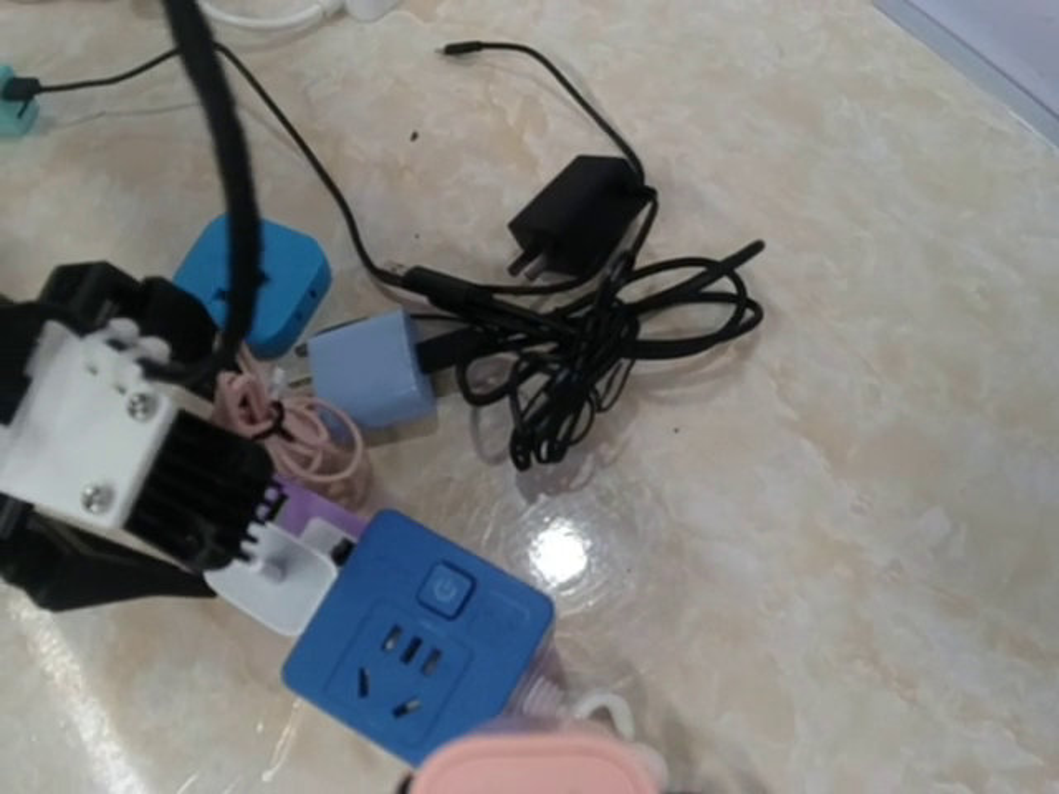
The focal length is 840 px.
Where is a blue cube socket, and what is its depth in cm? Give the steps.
Position in the image: (424, 637)
Opposite edges: (365, 737), (476, 556)
Size in the image = sqrt((476 - 365)^2 + (737 - 556)^2) = 212 px
True size ≈ 5.8 cm
Distance = focal length * true size / size in the image = 840 * 5.8 / 212 = 23.0 cm
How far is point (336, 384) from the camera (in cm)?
32.7
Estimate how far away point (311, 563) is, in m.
0.252
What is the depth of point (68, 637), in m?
0.321
